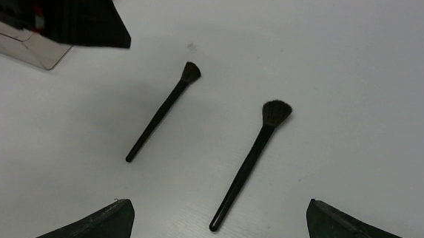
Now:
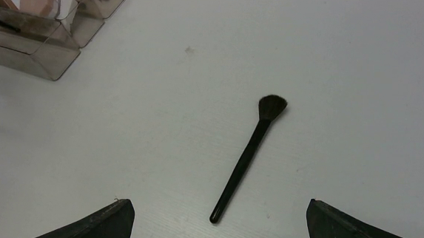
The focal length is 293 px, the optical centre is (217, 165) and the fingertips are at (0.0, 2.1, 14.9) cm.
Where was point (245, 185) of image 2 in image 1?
[246, 193]
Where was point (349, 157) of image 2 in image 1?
[353, 168]
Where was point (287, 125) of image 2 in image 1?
[291, 132]
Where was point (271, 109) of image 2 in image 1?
[276, 115]
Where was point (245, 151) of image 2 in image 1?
[247, 158]
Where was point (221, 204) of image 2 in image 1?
[221, 212]
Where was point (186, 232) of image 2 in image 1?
out of view
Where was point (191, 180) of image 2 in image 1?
[191, 185]
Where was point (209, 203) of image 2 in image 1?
[209, 210]
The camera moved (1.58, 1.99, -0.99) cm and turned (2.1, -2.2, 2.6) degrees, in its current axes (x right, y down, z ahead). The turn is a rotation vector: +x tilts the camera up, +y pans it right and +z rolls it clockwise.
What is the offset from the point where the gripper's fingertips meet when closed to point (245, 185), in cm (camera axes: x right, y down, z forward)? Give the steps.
Match in image 1: (246, 193)
Lens distortion: small, but there's too little parallax to triangulate reliably
Depth by eye ≈ 35.4 cm
Right of the camera = (x − centre x) × depth ÷ focal length = (245 − 217) × 35.4 ÷ 293 = 3.4 cm
Down from the camera = (y − centre y) × depth ÷ focal length = (185 − 165) × 35.4 ÷ 293 = 2.4 cm
From the fingertips = (right, down, depth) − fingertips = (3.4, 2.4, 35.4) − (0.0, 2.1, 14.9) = (3.4, 0.3, 20.5) cm
Would closing now pinch that exact spot? no
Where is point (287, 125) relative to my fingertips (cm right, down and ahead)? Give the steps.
Match in image 1: (291, 132)
Lens distortion: small
Corrected for the turn = (291, 132) rotated by (-2.1, 2.2, -2.6) degrees = (301, 139)
Shift in x = 301 − 287 = 14 px
Pixels from centre = 301 − 217 = 84 px
Depth = (focal length × move right − pixels from centre × move ahead) ÷ shift = (293 × 1.58 − 84 × (-0.99)) ÷ 14 = (462.94 − (-83.16)) ÷ 14 = 546.1 ÷ 14 = 39.0 cm
Right of the camera = (x − centre x) × depth ÷ focal length = (287 − 217) × 39.0 ÷ 293 = 9.3 cm
Down from the camera = (y − centre y) × depth ÷ focal length = (125 − 165) × 39.0 ÷ 293 = -5.3 cm
From the fingertips = (right, down, depth) − fingertips = (9.3, -5.3, 39.0) − (0.0, 2.1, 14.9) = (9.3, -7.4, 24.1) cm
Would closing now pinch that exact spot? no
